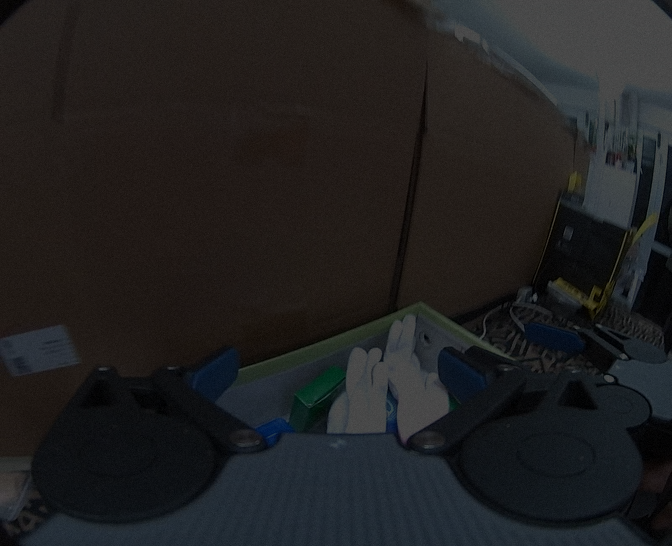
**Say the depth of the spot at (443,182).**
about 365 mm

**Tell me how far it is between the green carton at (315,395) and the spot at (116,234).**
about 222 mm

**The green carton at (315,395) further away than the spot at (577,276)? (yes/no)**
no

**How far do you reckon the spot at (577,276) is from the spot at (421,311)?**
about 513 mm

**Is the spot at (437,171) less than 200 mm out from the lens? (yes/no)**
no

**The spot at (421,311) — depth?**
about 377 mm

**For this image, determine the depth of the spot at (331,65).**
about 228 mm

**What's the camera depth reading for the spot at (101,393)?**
about 72 mm

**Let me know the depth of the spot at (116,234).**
about 186 mm

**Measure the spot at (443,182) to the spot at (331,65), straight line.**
about 206 mm

